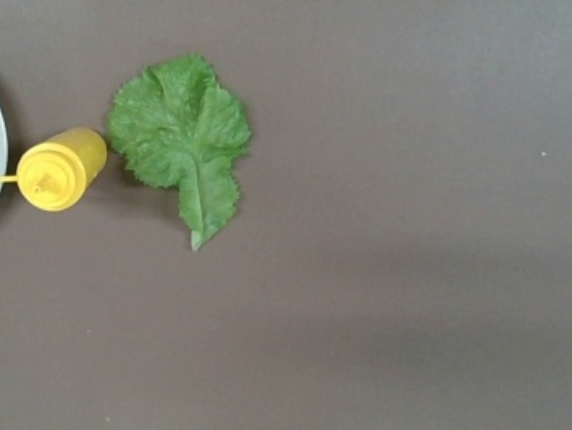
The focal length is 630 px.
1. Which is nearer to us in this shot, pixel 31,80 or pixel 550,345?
Pixel 31,80.
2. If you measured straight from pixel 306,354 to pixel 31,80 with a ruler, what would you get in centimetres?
36.6 centimetres.
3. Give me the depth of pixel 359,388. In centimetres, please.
64.0 centimetres.
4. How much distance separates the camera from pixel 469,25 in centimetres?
57.6 centimetres.
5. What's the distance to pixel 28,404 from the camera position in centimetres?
59.2 centimetres.
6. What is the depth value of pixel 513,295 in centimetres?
64.1 centimetres.
